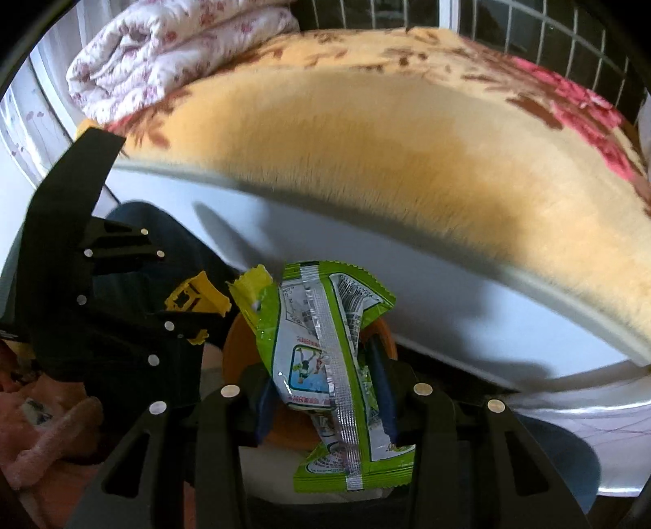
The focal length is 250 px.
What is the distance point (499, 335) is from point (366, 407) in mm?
276

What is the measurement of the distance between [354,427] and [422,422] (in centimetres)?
3.4

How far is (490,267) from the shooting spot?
0.142 meters

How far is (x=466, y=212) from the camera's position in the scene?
12.1 cm

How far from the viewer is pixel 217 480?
0.040 meters

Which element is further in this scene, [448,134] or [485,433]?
[448,134]

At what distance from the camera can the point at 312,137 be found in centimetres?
14.7

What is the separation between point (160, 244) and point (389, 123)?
0.287 m

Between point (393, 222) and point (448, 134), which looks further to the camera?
point (393, 222)

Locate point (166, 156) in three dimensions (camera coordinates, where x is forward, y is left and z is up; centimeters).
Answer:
(20.9, 17.9, 14.0)

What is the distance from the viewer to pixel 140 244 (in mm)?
152

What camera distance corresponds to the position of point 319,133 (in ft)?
0.474

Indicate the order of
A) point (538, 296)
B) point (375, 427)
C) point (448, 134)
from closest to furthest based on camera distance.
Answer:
point (375, 427)
point (448, 134)
point (538, 296)

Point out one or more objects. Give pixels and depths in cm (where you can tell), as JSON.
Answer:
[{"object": "folded white floral quilt", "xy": [163, 53]}, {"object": "green snack wrapper", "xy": [326, 366], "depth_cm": 9.1}]

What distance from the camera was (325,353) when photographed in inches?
3.63

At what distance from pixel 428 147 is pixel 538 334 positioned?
0.256 m

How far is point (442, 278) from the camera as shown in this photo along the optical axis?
239 mm

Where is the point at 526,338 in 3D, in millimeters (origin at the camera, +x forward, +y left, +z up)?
(236, -251, -71)
